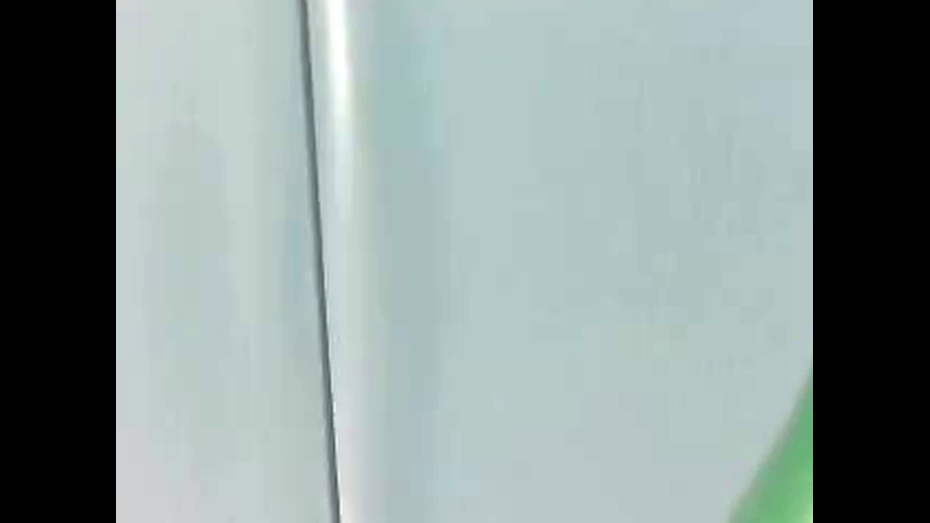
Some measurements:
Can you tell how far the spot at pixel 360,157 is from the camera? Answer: It's 37.7 centimeters away.
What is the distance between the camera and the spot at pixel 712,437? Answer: Its depth is about 33.4 centimeters.
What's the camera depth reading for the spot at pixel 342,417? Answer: Depth: 38.7 centimeters.
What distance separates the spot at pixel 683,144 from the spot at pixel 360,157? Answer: Estimated: 9.5 centimeters.
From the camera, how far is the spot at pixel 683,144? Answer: Roughly 33.4 centimeters.
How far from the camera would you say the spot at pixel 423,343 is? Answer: Looks like 37.1 centimeters.
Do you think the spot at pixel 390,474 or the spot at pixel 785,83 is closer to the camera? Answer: Looks like the spot at pixel 785,83.
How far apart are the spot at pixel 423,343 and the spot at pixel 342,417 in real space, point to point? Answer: Somewhere around 3.7 centimeters.
